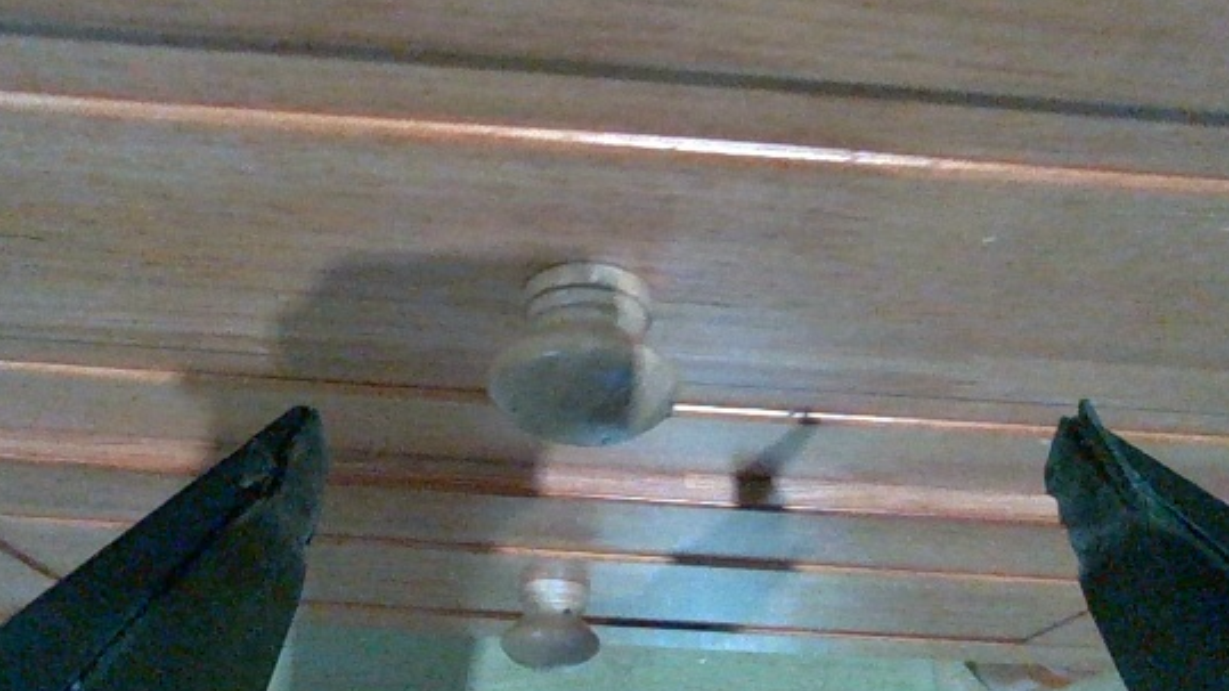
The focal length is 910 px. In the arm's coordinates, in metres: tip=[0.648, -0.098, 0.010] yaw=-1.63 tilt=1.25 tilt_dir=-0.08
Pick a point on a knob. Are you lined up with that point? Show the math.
Knob: pixel (582, 366)
Where the gripper would land if lowered vertically: (683, 448)
Offset right in the picture ≈ -0.012 m
Offset up in the picture ≈ 0.003 m
Picture right, in the arm's axes = (cos(yaw), sin(yaw)) = (cos(-1.63), sin(-1.63)) = (-0.059, -0.998)
Picture up, in the arm's axes = (-sin(yaw), cos(yaw)) = (0.998, -0.059)
Move = offset right × picture right + offset up × picture up = -0.012 × (-0.059, -0.998) + 0.003 × (0.998, -0.059) = (0.004, 0.012) m
Goal = tip + move = (0.648, -0.098) + (0.004, 0.012) = (0.652, -0.086) m
Length of the move = √(0.004² + 0.012²) = 0.013 m
Lined up (within 0.02 m)? 0.013 < 0.02, so yes
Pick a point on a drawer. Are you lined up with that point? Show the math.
Drawer: pixel (970, 222)
Where the gripper would land if lowered vertically: (683, 448)
Offset right in the picture ≈ 0.025 m
Offset up in the picture ≈ 0.012 m
Picture right, in the arm's axes = (cos(yaw), sin(yaw)) = (cos(-1.63), sin(-1.63)) = (-0.059, -0.998)
Picture up, in the arm's axes = (-sin(yaw), cos(yaw)) = (0.998, -0.059)
Move = offset right × picture right + offset up × picture up = 0.025 × (-0.059, -0.998) + 0.012 × (0.998, -0.059) = (0.011, -0.026) m
Goal = tip + move = (0.648, -0.098) + (0.011, -0.026) = (0.659, -0.124) m
Length of the move = √(0.011² + (-0.026)²) = 0.028 m
Lined up (within 0.02 m)? 0.028 ≥ 0.02, so no
